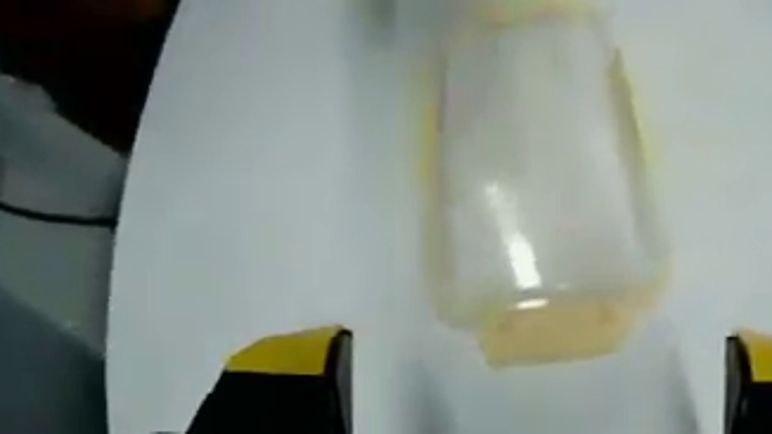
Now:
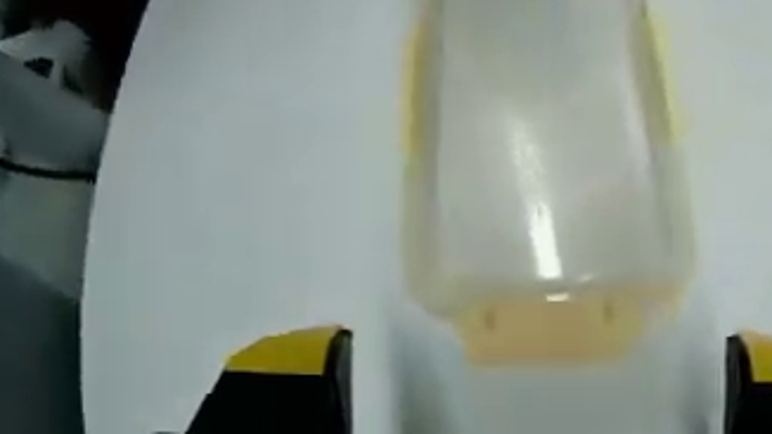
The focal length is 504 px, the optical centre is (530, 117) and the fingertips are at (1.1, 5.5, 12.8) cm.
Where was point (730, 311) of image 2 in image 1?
[713, 313]
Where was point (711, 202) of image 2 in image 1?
[684, 219]
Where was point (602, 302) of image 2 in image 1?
[599, 307]
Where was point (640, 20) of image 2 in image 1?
[615, 68]
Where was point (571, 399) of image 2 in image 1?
[576, 392]
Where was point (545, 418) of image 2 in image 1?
[555, 411]
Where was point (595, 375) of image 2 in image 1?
[595, 370]
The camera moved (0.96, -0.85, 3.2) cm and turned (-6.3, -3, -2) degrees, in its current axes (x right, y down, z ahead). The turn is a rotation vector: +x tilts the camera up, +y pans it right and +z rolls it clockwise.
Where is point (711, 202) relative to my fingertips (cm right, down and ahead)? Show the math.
Same point in image 1: (684, 219)
Lens distortion: small
Without the rotation = (684, 219) rotated by (6.3, 3, 2) degrees = (708, 169)
Disparity in y = 169 - 202 = -33 px
Pixels from centre = 169 - 117 = 52 px
Depth = (focal length * move down - pixels from centre * move ahead) / disparity = (504 * (-0.85) - 52 * 3.2) / (-33) = (-428.4 - 166.4) / (-33) = -594.8 / (-33) = 18.0 cm
Right of the camera ≈ 6.9 cm
Down from the camera ≈ 3.2 cm
Offset = (right, down, depth) - fingertips = (6.9, 3.2, 18.0) - (1.1, 5.5, 12.8) = (5.8, -2.3, 5.2) cm
Between the fingers? no
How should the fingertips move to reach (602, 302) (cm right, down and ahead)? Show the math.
Same point in image 1: (599, 307)
Lens distortion: small
Without the rotation = (599, 307) rotated by (6.3, 3, 2) degrees = (618, 250)
Disparity in y = 250 - 302 = -52 px
Pixels from centre = 250 - 117 = 133 px
Depth = (focal length * move down - pixels from centre * move ahead) / disparity = (504 * (-0.85) - 133 * 3.2) / (-52) = (-428.4 - 425.6) / (-52) = -854 / (-52) = 16.4 cm
Right of the camera ≈ 2.5 cm
Down from the camera ≈ 6.4 cm
Offset = (right, down, depth) - fingertips = (2.5, 6.4, 16.4) - (1.1, 5.5, 12.8) = (1.4, 0.9, 3.6) cm
Between the fingers? no
